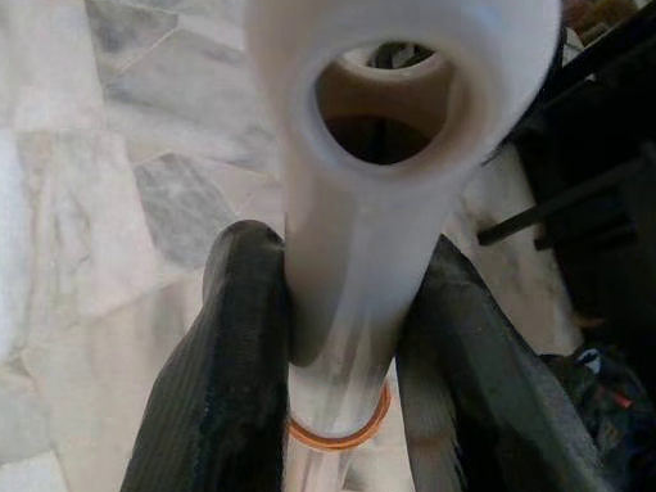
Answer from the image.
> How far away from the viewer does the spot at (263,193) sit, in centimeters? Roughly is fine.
In camera coordinates, the spot at (263,193) has a depth of 101 centimeters.
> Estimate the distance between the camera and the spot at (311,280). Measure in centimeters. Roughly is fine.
The spot at (311,280) is at a depth of 7 centimeters.
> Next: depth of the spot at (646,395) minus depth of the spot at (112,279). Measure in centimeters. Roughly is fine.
From the viewpoint, the spot at (646,395) is farther than the spot at (112,279) by approximately 23 centimeters.
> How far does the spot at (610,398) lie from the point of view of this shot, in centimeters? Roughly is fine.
From where the picture was taken, the spot at (610,398) is about 98 centimeters away.
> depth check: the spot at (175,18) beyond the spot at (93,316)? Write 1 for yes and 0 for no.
1
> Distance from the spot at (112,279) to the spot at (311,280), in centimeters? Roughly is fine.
The segment joining the spot at (311,280) and the spot at (112,279) has a length of 79 centimeters.
